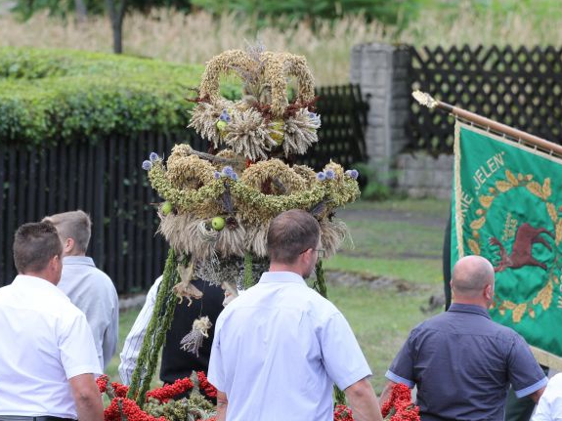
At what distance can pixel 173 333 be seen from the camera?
37.5 feet

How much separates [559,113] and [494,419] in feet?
88.8

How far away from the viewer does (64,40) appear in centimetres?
4727

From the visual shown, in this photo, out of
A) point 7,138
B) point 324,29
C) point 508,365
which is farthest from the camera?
point 324,29

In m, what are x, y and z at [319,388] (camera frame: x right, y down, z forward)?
(0.15, 0.68, 8.70)

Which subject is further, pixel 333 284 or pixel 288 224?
pixel 333 284

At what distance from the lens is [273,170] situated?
33.6 ft

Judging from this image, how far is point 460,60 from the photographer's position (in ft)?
125

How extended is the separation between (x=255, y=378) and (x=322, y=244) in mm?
1737

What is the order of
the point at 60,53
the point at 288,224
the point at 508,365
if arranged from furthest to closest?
the point at 60,53 → the point at 508,365 → the point at 288,224

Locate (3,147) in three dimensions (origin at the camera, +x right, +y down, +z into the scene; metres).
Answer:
(-2.53, -0.57, 20.74)

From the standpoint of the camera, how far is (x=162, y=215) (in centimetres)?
1086

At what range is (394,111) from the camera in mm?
38976

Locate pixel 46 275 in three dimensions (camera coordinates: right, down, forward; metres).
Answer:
(-1.02, 0.28, 9.88)

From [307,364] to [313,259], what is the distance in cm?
52

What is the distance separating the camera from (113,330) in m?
13.4

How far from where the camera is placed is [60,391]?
9614 millimetres

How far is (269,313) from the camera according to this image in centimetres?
875

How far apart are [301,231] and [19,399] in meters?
1.58

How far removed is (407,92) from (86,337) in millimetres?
29989

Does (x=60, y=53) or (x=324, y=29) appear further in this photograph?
(x=324, y=29)

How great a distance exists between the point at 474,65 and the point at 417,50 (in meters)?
4.19

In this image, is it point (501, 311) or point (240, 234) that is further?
point (501, 311)
